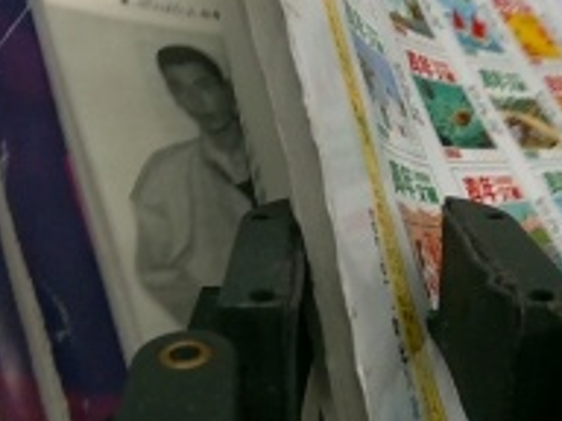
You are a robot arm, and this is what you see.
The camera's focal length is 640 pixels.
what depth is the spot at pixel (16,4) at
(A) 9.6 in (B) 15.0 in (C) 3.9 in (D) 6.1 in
(D)
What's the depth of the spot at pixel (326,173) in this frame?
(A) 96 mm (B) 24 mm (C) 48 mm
(A)
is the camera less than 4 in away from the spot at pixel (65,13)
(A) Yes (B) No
(B)
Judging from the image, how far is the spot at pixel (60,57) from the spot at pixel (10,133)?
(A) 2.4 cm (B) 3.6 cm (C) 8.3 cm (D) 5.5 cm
(A)
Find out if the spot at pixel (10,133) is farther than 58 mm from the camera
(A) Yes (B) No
(A)
